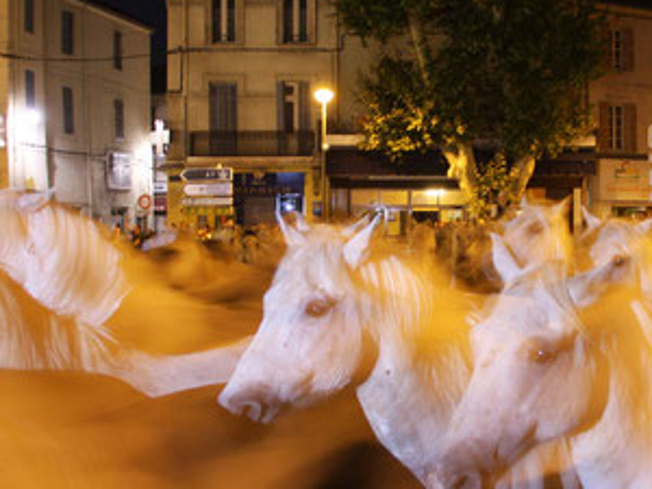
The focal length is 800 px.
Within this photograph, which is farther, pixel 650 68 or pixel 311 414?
pixel 650 68

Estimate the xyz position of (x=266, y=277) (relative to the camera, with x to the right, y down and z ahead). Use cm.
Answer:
(-60, 34, 849)

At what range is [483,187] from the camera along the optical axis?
23.9 metres

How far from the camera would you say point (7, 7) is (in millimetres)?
32147

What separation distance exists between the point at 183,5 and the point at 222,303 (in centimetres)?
2570

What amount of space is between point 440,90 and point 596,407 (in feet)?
70.1

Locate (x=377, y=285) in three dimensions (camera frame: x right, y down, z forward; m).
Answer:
(0.21, 0.17, 3.28)

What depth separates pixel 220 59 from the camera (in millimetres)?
30843

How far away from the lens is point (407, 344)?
10.7 ft

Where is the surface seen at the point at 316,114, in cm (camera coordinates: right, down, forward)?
(-30, -490, 3047)

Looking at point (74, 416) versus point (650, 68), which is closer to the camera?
point (74, 416)

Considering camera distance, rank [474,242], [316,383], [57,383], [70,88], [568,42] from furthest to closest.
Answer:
[70,88] → [568,42] → [474,242] → [57,383] → [316,383]

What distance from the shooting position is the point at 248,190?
3078cm

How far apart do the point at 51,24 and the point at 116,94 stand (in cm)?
495

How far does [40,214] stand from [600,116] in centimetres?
2945

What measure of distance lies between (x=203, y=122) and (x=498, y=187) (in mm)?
12258

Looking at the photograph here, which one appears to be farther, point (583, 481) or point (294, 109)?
point (294, 109)

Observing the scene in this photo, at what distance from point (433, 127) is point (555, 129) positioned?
3652mm

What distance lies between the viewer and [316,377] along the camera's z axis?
3.09 m

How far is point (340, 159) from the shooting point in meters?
29.3

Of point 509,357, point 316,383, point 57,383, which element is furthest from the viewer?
point 57,383

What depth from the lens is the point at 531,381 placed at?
7.87 feet

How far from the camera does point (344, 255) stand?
329 centimetres
